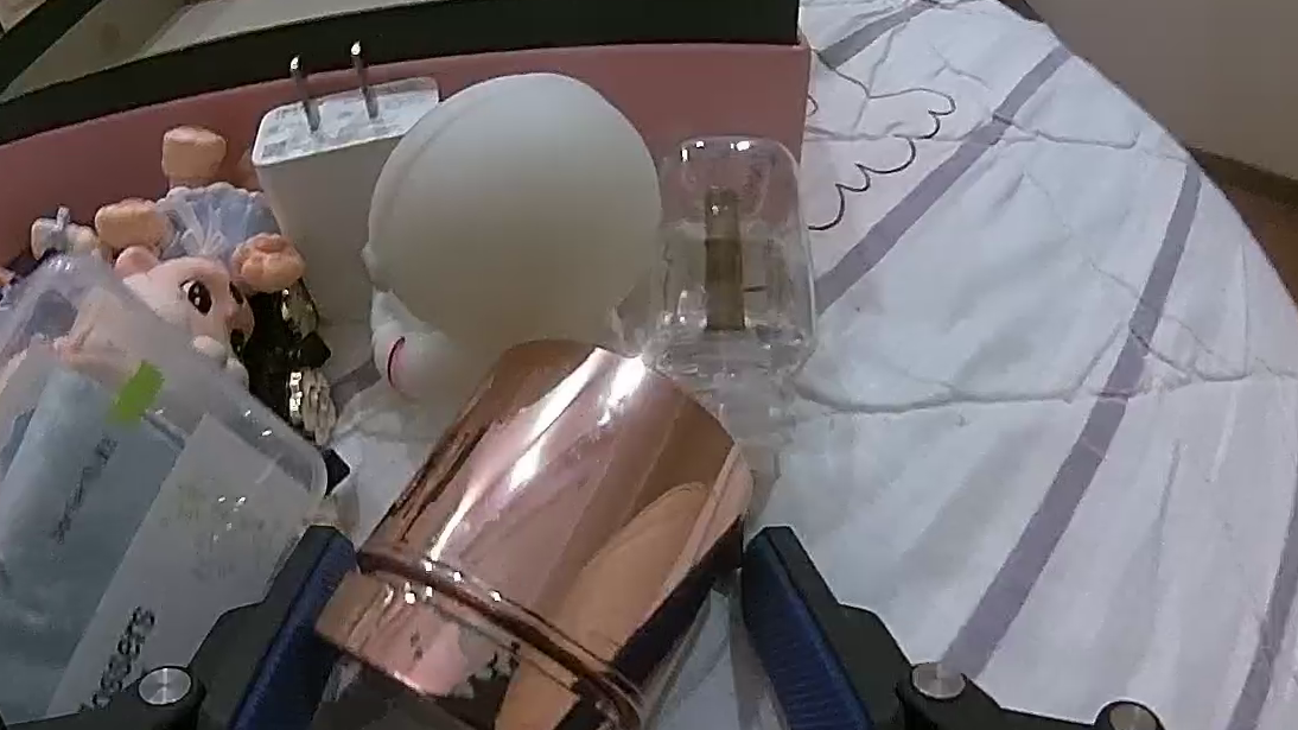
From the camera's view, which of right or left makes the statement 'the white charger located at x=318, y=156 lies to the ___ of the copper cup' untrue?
right
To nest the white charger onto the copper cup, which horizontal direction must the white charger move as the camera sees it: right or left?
right
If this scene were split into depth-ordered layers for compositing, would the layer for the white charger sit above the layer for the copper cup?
no
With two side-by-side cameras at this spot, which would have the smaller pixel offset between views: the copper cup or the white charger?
the white charger
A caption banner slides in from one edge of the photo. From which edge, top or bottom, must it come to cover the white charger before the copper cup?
top
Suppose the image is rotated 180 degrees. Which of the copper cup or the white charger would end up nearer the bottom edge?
the white charger
